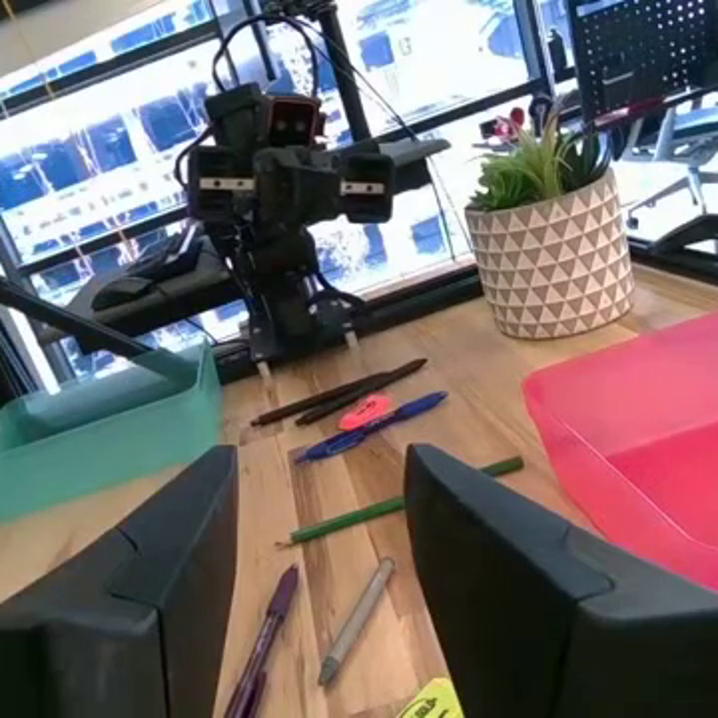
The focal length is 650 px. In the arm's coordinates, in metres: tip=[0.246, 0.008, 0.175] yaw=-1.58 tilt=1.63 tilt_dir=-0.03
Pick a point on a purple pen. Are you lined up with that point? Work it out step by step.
Purple pen: at (280, 607)
Spot straight below the gripper: below the picture
Gap right in the picture ≈ -0.065 m
Gap up in the picture ≈ 0.215 m
Picture right, in the arm's axes = (cos(yaw), sin(yaw)) = (cos(-1.58), sin(-1.58)) = (-0.009, -1.000)
Picture up, in the arm's axes = (-sin(yaw), cos(yaw)) = (1.000, -0.009)
Move = gap right × picture right + gap up × picture up = -0.065 × (-0.009, -1.000) + 0.215 × (1.000, -0.009) = (0.216, 0.063) m
Goal = tip + move = (0.246, 0.008) + (0.216, 0.063) = (0.462, 0.071) m
Length of the move = √(0.216² + 0.063²) = 0.225 m
Lined up (within 0.02 m)? 0.225 ≥ 0.02, so no
